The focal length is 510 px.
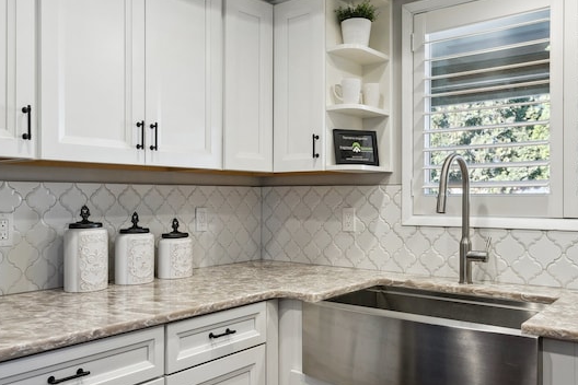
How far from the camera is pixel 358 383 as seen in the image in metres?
1.77

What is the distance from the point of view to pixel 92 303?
171 cm

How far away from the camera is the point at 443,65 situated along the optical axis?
2.38 m

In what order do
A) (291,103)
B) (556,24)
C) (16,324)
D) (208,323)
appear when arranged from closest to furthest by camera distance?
1. (16,324)
2. (208,323)
3. (556,24)
4. (291,103)

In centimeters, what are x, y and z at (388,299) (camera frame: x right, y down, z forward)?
(45, 48, 232)

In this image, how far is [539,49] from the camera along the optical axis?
214cm

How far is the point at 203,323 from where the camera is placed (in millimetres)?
1708

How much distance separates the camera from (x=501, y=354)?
1.49 metres

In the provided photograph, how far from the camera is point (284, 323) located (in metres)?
2.01

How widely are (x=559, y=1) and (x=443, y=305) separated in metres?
1.31

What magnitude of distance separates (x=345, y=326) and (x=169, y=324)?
0.62 meters

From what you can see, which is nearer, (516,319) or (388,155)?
(516,319)

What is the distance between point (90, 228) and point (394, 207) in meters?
1.39

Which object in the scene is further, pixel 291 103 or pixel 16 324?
pixel 291 103

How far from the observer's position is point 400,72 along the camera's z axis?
251 centimetres

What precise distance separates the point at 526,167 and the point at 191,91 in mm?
1429

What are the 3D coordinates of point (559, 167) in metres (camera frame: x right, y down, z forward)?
(1.08, -0.10, 2.05)

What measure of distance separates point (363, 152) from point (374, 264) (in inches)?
22.1

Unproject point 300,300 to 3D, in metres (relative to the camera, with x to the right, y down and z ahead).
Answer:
(0.04, 0.41, 1.96)

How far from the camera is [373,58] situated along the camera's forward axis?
249cm

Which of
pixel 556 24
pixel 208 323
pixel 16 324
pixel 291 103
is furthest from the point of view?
pixel 291 103

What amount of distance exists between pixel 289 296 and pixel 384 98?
1.14 meters

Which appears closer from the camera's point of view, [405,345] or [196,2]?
[405,345]
